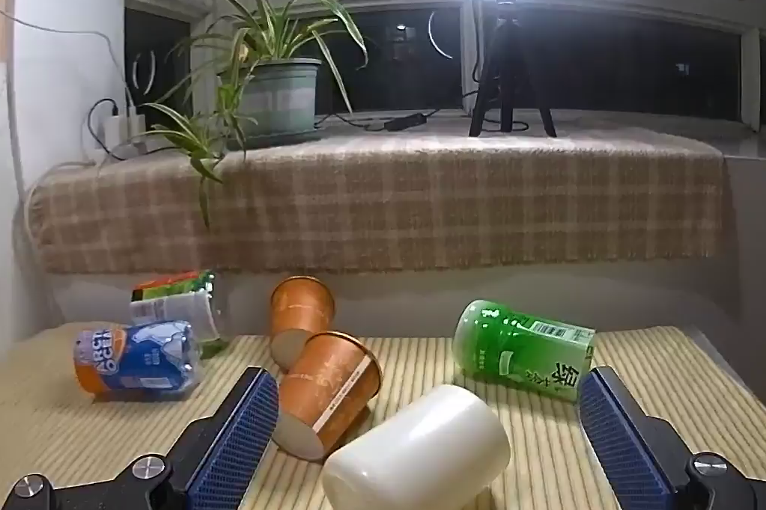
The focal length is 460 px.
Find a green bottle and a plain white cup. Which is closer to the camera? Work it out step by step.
Green bottle: at (535, 354), depth ≈ 36.3 cm
Plain white cup: at (415, 469), depth ≈ 22.2 cm
Comparison: 22.2 < 36.3
Closer to the camera: plain white cup
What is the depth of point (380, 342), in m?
0.476
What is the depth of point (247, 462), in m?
0.092
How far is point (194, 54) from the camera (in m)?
1.061
